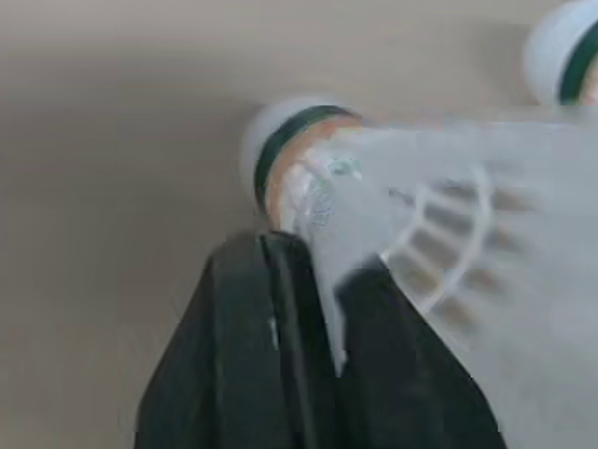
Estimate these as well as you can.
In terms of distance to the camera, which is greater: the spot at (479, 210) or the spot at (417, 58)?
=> spot at (417, 58)
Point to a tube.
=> tube not visible
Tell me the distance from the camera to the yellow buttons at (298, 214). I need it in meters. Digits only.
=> yellow buttons not found
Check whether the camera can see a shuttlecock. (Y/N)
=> Y
